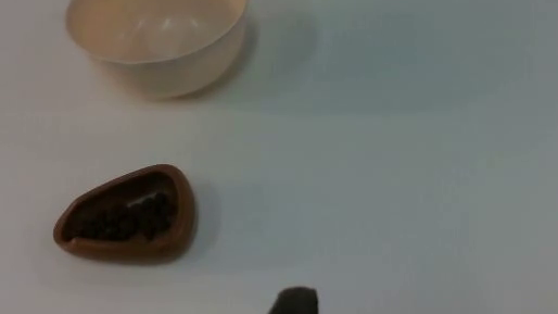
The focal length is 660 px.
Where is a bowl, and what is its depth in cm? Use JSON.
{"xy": [160, 19], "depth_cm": 60.3}
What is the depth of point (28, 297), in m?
0.447
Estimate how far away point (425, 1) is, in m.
0.632
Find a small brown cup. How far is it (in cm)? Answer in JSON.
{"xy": [167, 179], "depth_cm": 48.0}
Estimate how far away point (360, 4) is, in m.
0.635
